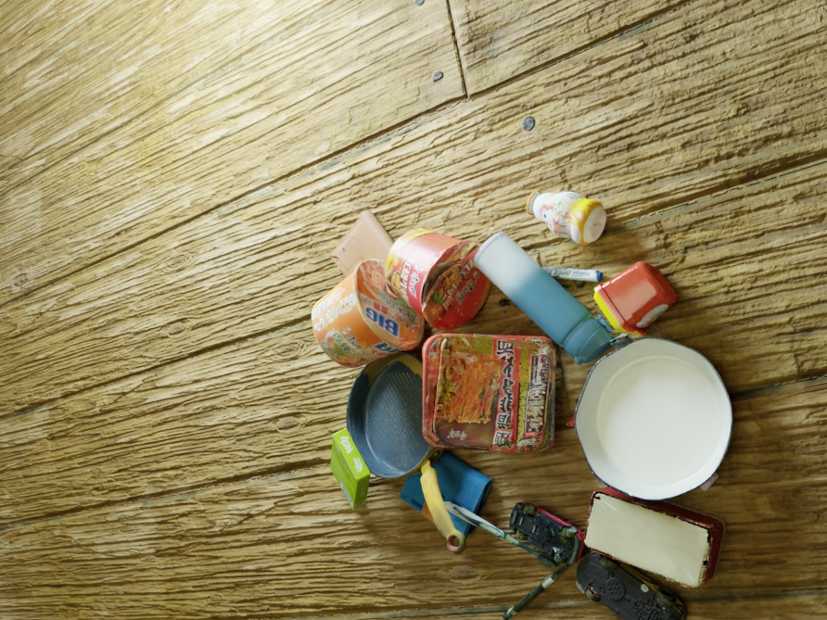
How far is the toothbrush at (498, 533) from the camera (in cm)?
123.6
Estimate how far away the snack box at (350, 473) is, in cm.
134.5
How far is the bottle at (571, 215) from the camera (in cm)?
116.3
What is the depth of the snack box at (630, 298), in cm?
109.6
